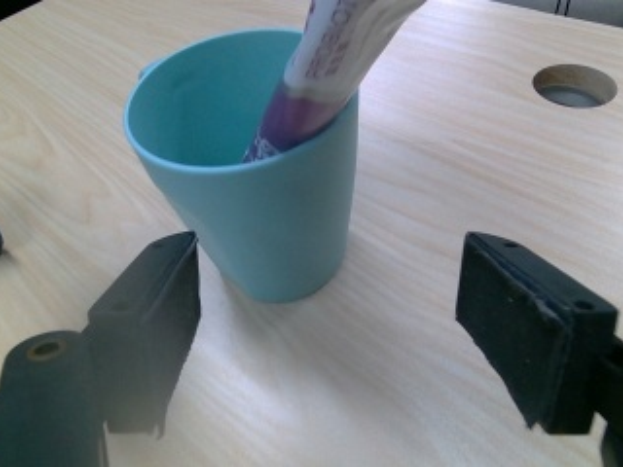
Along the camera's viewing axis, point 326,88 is 11.9 centimeters out.
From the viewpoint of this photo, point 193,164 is 20.1 centimeters away.
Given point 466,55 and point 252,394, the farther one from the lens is point 466,55.
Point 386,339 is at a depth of 19.5 centimeters.
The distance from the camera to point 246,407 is 18.2 centimeters.
